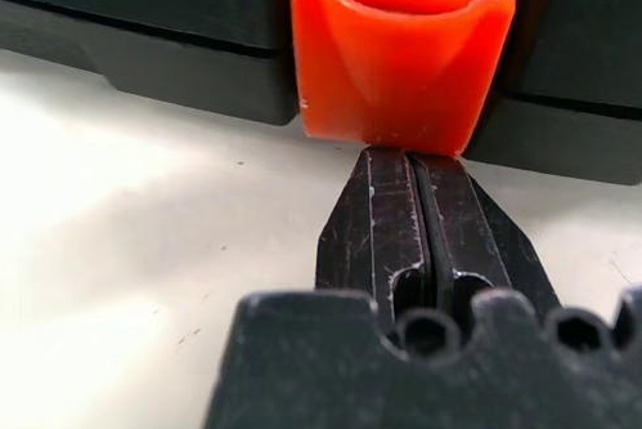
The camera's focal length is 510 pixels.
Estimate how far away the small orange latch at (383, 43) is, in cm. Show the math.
Real span: about 2.8 cm
Endpoints: (292, 31), (499, 59)
Apparent span = sqrt((499 - 292)^2 + (59 - 31)^2) = 209 px
Distance from the camera = focal length * real span / apparent span = 510 * 2.8 / 209 = 6.8 cm
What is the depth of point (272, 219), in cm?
9.8
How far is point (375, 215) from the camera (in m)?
0.071
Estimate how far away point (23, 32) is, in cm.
9.3
